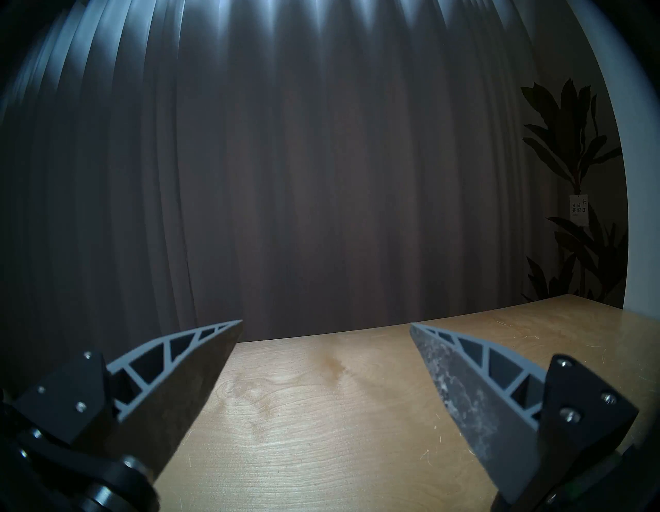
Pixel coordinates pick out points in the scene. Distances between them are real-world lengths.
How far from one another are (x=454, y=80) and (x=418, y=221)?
68.3 centimetres

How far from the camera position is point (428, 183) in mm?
1056

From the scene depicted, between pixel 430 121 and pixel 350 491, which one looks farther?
pixel 430 121

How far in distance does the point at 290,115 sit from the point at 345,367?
1.017 metres

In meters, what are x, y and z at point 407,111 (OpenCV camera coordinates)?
(0.347, -0.612, 1.013)

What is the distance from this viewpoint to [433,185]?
1.058m

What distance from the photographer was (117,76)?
944 mm

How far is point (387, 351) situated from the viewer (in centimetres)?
48.3

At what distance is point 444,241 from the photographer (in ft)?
3.567

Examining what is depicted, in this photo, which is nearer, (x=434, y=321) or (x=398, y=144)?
(x=434, y=321)

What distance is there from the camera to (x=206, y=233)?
3.429 ft

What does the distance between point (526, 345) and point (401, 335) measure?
9.86 inches

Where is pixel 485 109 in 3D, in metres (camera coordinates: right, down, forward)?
(0.731, -0.670, 1.027)

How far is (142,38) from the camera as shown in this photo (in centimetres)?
93.2

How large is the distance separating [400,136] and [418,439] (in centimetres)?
106.5

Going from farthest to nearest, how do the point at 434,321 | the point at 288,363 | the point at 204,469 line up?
the point at 434,321, the point at 288,363, the point at 204,469

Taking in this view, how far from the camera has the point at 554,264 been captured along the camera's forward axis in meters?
1.128

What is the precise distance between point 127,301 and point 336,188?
1078 mm

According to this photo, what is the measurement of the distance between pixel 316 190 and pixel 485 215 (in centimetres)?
76.8

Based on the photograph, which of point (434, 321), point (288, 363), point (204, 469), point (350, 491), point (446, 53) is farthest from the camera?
point (446, 53)

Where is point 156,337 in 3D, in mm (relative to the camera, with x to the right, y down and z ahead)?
(-787, 380, 1074)

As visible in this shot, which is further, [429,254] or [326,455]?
[429,254]

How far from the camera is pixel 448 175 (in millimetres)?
1054
